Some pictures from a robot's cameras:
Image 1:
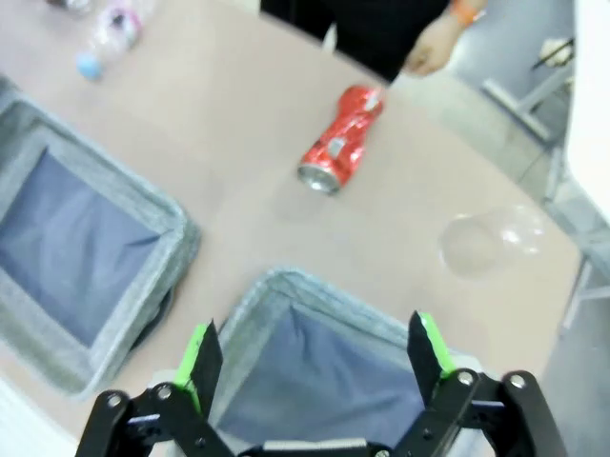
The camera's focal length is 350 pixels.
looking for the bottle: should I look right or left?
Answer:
left
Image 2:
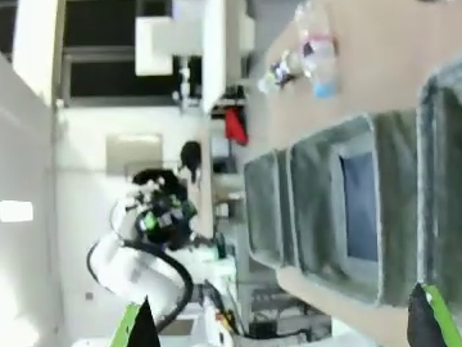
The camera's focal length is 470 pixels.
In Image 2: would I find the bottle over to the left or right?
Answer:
right
